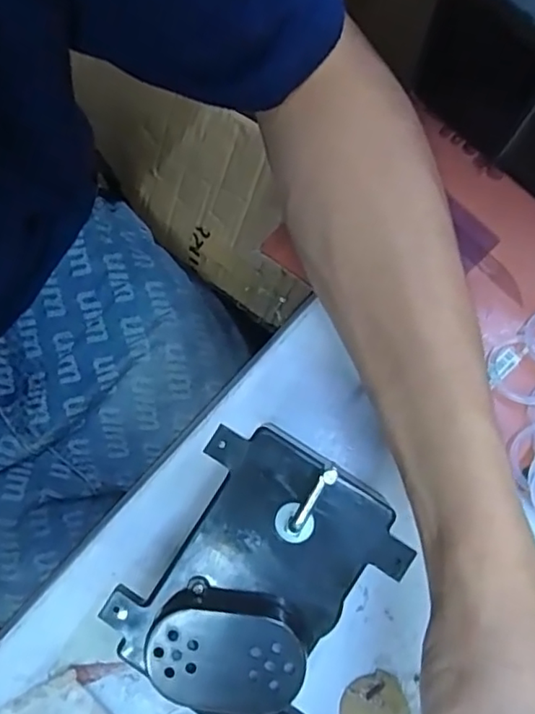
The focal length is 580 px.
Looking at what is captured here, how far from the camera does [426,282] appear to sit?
0.720ft

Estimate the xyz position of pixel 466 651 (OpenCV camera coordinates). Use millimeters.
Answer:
(59, 88, 173)

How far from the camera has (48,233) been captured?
44.6 cm

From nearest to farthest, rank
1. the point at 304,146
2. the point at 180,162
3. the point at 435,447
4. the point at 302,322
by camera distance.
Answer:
the point at 435,447, the point at 304,146, the point at 302,322, the point at 180,162

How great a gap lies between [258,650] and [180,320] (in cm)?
30.6

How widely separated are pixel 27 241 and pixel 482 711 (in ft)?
1.336

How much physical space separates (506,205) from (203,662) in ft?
0.813

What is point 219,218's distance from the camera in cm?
51.6

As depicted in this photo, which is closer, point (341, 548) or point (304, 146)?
point (341, 548)

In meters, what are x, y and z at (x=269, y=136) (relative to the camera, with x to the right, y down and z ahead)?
(0.001, -0.103, 0.272)

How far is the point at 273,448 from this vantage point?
0.214 m

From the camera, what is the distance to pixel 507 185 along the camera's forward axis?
0.296 metres

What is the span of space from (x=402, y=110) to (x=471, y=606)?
0.625 ft

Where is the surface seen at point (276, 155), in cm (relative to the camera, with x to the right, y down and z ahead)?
(0.4, -9.3, 26.9)

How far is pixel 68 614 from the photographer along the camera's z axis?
0.244 m

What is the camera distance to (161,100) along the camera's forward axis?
0.505 metres

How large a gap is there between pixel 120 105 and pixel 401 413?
43.4cm

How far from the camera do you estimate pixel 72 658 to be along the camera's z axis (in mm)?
239

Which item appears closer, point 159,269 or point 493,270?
point 493,270

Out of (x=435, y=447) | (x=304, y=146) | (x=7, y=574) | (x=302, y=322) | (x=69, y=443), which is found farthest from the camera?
(x=69, y=443)

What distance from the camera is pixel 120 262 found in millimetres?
465

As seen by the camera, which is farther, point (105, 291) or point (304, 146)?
point (105, 291)

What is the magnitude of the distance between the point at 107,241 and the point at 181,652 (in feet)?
1.145
